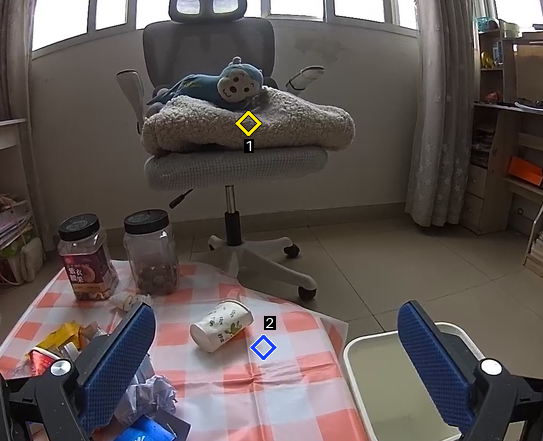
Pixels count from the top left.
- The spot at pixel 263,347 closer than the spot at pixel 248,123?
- yes
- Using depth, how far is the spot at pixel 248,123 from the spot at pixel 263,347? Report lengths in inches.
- 18.9 inches
